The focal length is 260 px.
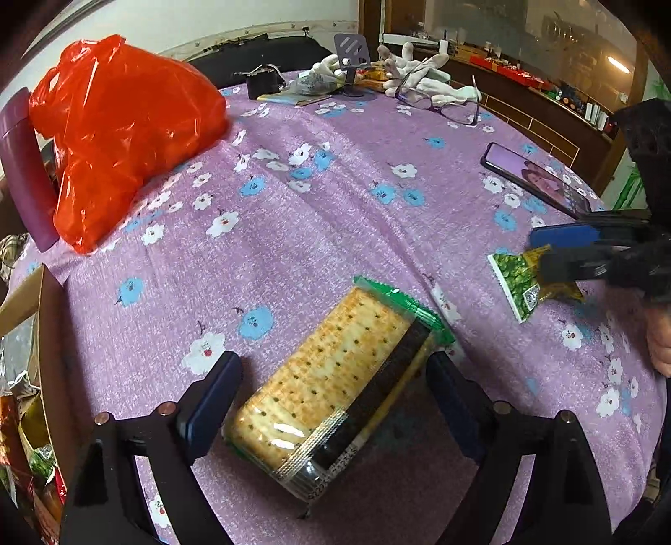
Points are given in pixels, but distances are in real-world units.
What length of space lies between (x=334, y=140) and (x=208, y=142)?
0.485 feet

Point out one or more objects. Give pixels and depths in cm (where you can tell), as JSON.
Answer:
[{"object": "cracker pack", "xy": [336, 385], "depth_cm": 9.3}, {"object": "purple floral tablecloth", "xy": [336, 218], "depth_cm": 17.3}, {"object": "cardboard box", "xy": [29, 302]}]

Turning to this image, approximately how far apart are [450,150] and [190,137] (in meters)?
0.291

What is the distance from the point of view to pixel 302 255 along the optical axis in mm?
156

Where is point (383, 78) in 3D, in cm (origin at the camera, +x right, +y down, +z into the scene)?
(8.9, -37.5, 35.9)

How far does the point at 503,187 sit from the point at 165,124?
35.8 centimetres

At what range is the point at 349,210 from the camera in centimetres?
17.7

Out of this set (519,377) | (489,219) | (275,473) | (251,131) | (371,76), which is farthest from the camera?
(371,76)

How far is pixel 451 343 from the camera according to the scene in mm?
120

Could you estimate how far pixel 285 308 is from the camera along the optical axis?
5.35 inches

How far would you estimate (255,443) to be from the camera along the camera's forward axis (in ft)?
0.265

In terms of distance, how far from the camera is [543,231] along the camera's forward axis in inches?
5.22

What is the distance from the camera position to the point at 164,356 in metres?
0.117

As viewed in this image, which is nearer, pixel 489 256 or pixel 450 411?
pixel 450 411

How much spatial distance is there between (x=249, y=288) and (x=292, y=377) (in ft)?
0.219

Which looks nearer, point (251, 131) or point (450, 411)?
point (450, 411)

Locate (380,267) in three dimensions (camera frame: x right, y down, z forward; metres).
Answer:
(0.027, -0.009, 0.150)

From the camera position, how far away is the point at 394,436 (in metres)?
0.099
